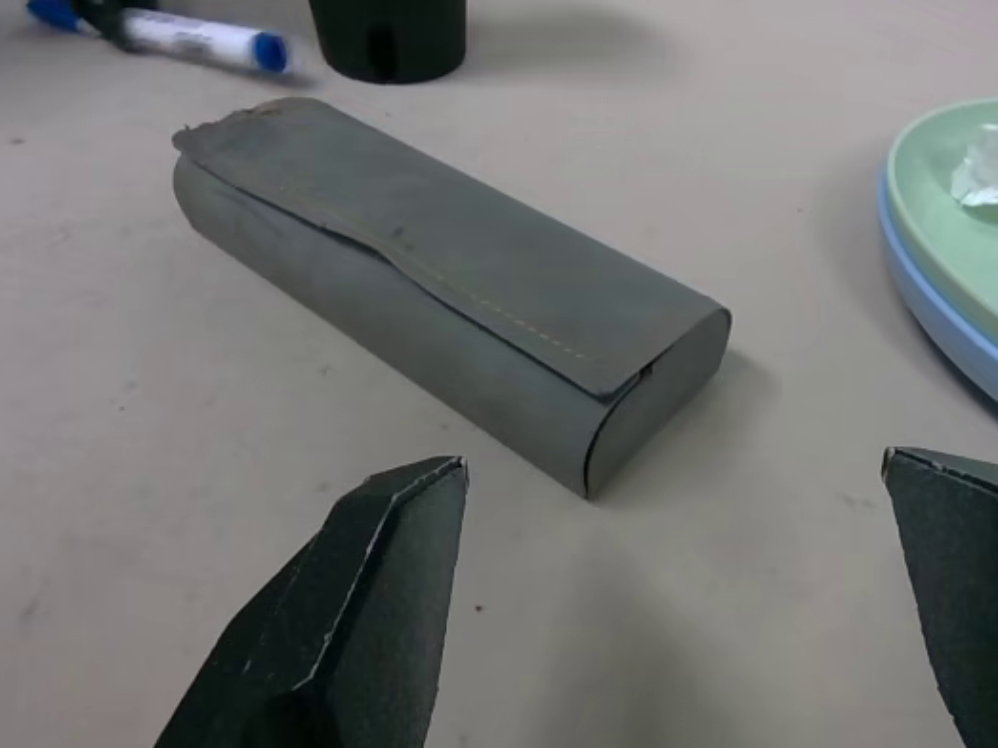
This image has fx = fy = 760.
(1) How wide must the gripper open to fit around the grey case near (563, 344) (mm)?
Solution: about 52 mm
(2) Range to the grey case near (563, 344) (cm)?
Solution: about 15.7 cm
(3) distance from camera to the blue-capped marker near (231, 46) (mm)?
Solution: about 276 mm
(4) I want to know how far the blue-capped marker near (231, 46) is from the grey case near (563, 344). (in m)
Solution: about 0.211 m
